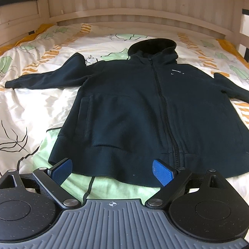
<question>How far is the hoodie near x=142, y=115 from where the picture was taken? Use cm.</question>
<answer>The hoodie near x=142, y=115 sits about 28.7 centimetres away.</answer>
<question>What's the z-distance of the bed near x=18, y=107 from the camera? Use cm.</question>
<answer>About 30.8 centimetres from the camera.</answer>
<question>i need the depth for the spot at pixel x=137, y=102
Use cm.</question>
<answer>It's roughly 32.0 centimetres from the lens.</answer>
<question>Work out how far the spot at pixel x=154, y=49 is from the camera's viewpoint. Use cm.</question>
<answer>Roughly 57.6 centimetres from the viewpoint.</answer>
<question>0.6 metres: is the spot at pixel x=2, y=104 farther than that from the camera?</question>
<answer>no</answer>
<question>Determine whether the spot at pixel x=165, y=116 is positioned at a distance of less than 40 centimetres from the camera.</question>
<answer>yes</answer>
